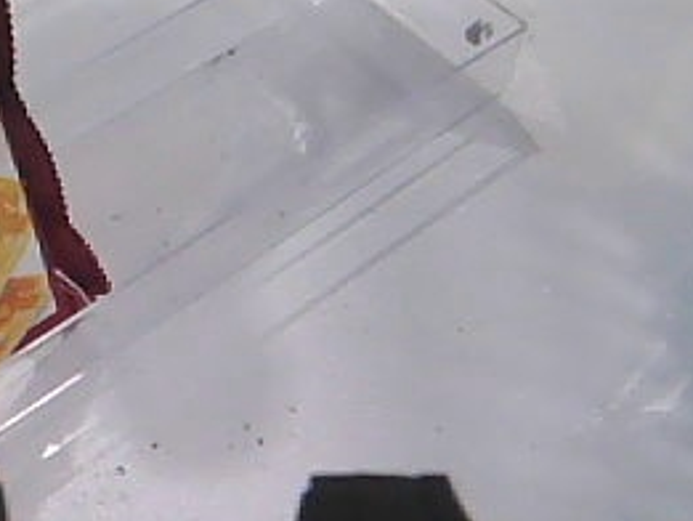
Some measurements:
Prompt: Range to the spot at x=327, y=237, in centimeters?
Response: It's 41.8 cm away.

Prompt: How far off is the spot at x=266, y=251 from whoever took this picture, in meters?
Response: Approximately 0.412 m.

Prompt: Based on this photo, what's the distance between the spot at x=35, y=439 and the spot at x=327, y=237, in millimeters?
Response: Straight line: 115 mm.

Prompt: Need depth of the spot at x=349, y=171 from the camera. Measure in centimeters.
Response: About 43.5 cm.

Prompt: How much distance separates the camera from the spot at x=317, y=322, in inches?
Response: Around 15.7 in.

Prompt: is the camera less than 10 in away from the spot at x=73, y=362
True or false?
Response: False.

